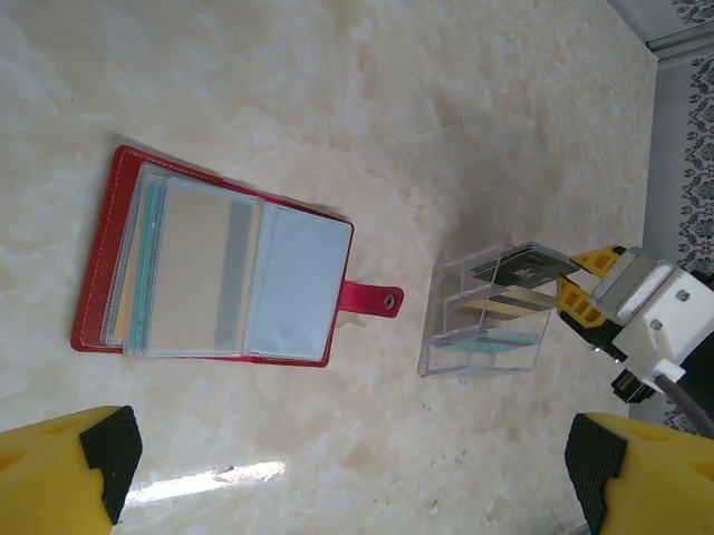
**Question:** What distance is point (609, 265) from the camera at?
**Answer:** 31.4 centimeters

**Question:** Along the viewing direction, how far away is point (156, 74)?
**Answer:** 23.4 centimeters

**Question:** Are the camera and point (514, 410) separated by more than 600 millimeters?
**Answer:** No

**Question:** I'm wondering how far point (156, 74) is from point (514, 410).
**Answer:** 44.9 centimeters

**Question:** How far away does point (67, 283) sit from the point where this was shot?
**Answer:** 21.2 centimeters

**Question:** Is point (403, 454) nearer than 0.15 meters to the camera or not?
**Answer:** No

